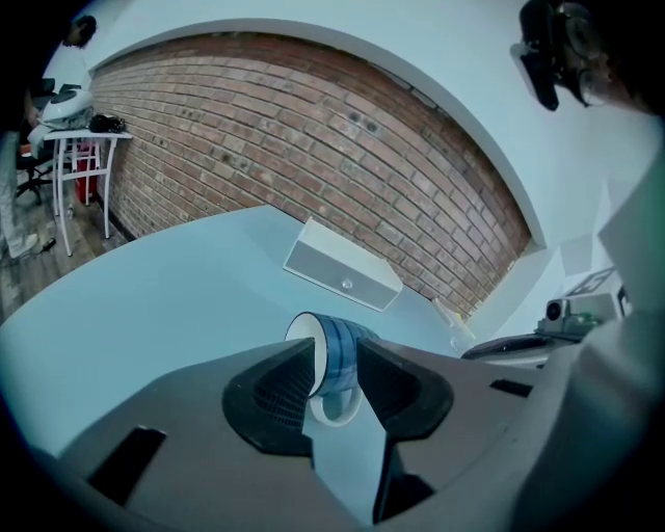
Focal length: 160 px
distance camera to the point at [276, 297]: 22.2 cm
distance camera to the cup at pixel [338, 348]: 11.5 cm
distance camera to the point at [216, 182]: 51.8 cm
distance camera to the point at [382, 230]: 58.3 cm
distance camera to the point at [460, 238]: 57.6 cm
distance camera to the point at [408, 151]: 46.0 cm
